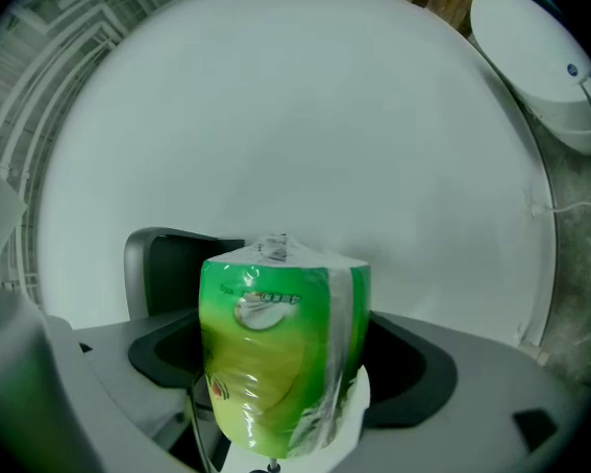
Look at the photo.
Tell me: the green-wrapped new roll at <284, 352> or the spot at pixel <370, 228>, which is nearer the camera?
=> the green-wrapped new roll at <284, 352>
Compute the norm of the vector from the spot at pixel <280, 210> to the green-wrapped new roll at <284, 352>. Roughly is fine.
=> 121 millimeters
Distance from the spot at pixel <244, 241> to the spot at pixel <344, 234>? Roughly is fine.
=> 99 millimeters
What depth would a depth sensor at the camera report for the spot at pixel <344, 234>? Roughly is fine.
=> 152 millimeters
